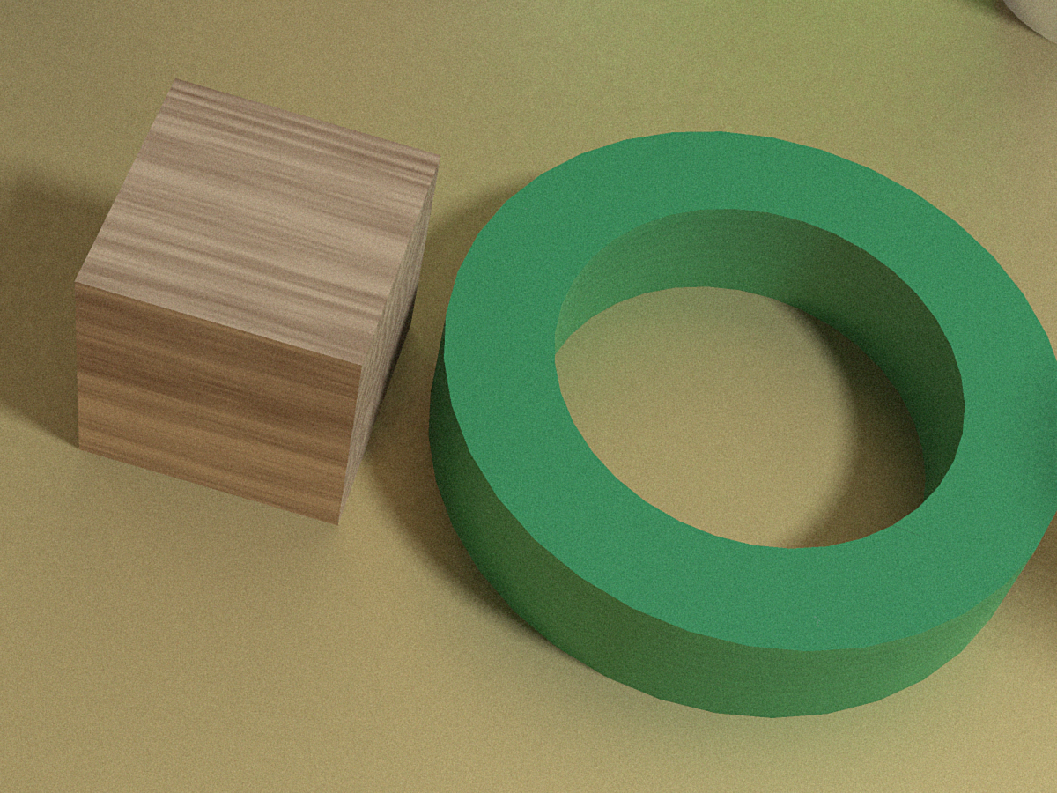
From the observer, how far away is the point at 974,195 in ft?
1.502

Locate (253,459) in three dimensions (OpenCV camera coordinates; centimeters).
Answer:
(-4.8, 1.1, 37.6)

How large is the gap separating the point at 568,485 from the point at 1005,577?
0.077 metres

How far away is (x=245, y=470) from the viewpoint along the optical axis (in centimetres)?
37.9

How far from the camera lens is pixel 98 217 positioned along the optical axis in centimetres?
41.8

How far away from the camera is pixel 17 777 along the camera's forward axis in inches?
13.73

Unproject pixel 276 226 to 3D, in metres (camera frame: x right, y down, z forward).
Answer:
(-0.042, -0.029, 0.361)

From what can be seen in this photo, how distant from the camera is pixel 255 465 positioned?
0.377 meters

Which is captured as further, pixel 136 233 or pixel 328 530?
pixel 328 530

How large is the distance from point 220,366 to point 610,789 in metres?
0.097

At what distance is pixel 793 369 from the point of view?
42.3 centimetres

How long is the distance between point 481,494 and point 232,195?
66 mm

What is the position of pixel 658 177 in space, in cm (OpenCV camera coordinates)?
(2.5, -4.2, 41.4)

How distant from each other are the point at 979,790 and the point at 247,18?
0.715ft

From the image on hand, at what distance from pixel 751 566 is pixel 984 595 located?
41 mm

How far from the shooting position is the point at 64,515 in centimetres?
37.8

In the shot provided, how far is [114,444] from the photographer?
1.255 feet

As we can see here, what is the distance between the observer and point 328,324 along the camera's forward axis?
35.1 centimetres

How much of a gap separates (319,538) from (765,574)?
8.0cm

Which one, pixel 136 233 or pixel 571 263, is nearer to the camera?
pixel 136 233
